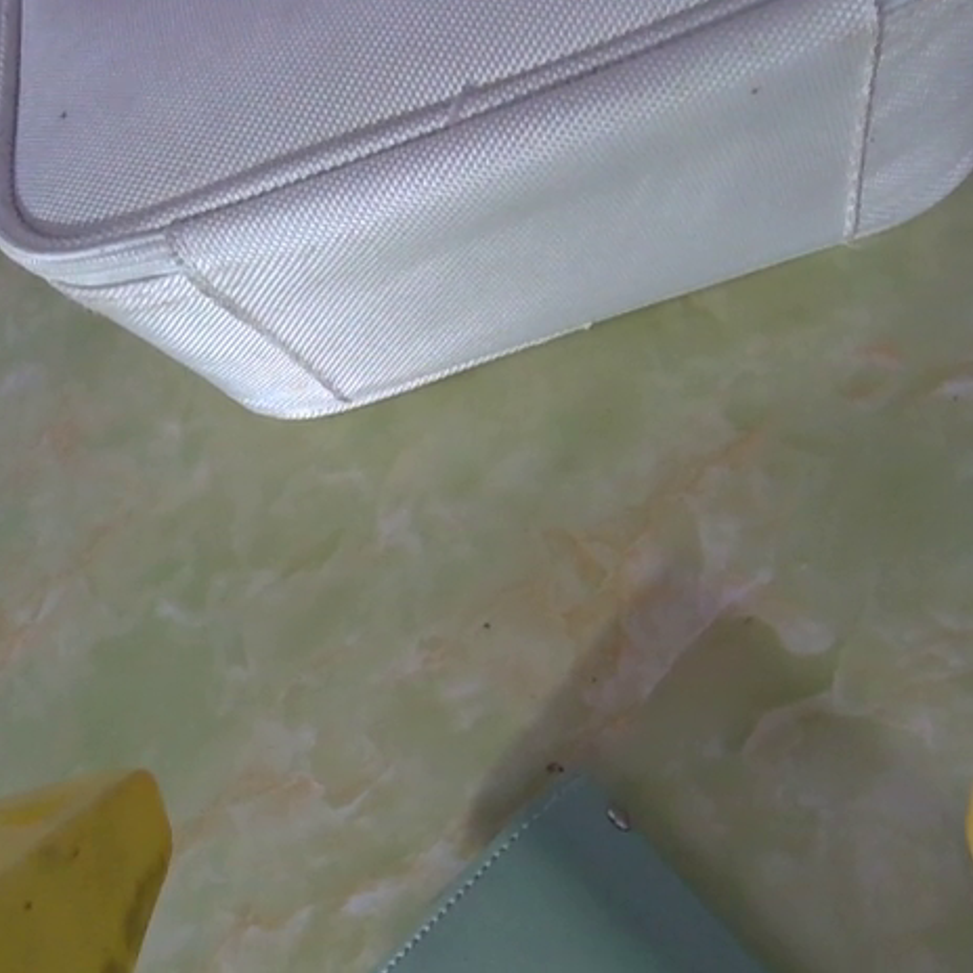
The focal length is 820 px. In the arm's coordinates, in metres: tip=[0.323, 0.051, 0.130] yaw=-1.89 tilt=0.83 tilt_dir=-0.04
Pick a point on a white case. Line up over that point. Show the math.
White case: pixel (342, 191)
Spot straight below the gripper: (703, 788)
Offset right in the image ≈ -0.055 m
Offset up in the image ≈ 0.122 m
Image right, in the arm's axes = (cos(yaw), sin(yaw)) = (cos(-1.89), sin(-1.89)) = (-0.314, -0.949)
Image up, in the arm's axes = (-sin(yaw), cos(yaw)) = (0.949, -0.314)
Move = offset right × image right + offset up × image up = -0.055 × (-0.314, -0.949) + 0.122 × (0.949, -0.314) = (0.133, 0.014) m
Target = tip + move = (0.323, 0.051) + (0.133, 0.014) = (0.456, 0.065) m
Distance to move = √(0.133² + 0.014²) = 0.134 m
Lined up before moving (within 0.02 m)? 0.134 ≥ 0.02, so no
